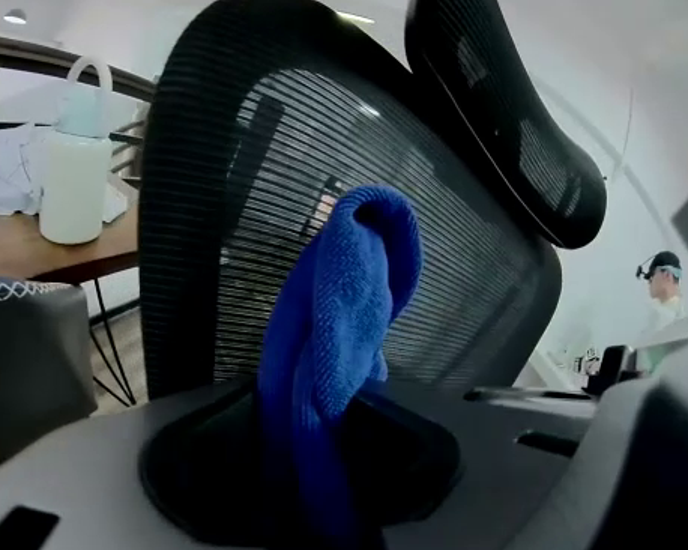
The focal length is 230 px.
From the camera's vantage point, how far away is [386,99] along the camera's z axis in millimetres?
120

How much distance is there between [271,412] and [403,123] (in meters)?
0.171

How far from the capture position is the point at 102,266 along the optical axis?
17.6 cm

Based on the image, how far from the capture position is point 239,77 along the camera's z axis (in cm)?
7.3

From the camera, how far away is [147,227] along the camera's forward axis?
7.1 centimetres

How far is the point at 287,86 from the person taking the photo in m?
0.089

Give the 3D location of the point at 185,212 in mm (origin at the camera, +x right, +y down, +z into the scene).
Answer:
(-65, -26, 78)

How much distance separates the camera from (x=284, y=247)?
0.359 ft

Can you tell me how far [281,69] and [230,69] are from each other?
2.7cm

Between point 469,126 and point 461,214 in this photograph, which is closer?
point 469,126

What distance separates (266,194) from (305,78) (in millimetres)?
65

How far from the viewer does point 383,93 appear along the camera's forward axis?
4.64 inches

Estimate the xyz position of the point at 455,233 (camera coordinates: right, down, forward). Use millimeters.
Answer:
(94, -33, 185)

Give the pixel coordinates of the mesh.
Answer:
[226, 155]

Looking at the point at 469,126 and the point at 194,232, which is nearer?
the point at 194,232

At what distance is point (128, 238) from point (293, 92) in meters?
0.308

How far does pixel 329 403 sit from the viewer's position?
0.073m

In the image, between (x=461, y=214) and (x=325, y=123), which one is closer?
(x=325, y=123)
